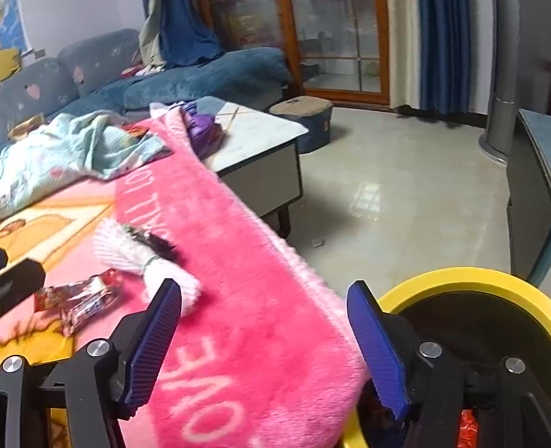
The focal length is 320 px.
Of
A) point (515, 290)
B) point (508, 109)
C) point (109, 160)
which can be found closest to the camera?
point (515, 290)

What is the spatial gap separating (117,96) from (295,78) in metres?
1.433

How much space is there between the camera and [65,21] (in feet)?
6.908

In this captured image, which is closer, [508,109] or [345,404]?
[345,404]

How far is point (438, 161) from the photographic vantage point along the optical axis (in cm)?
147.0

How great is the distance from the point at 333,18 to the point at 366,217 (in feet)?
5.660

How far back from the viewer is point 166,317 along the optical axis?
0.103 meters

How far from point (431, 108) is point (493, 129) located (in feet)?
1.559

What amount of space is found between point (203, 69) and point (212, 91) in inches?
10.18

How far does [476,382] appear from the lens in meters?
0.067

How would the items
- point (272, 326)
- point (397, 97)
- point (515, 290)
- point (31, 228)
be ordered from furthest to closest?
point (397, 97) → point (31, 228) → point (515, 290) → point (272, 326)

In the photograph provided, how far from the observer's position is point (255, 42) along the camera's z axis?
7.875ft

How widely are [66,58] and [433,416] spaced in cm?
318.0

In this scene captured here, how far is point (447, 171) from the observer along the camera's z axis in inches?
54.47

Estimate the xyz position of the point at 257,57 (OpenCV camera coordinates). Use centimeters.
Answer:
(-12.1, -116.5, 198.2)

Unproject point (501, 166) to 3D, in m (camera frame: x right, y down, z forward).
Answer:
(1.224, -0.291, 1.354)

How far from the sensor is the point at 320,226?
1204 millimetres

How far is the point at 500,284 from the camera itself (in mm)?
286

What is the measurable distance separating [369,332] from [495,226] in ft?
4.205

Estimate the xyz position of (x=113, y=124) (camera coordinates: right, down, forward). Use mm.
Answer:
(-352, -214, 596)

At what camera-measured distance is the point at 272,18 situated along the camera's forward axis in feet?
7.161

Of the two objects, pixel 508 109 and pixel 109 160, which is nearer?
pixel 109 160
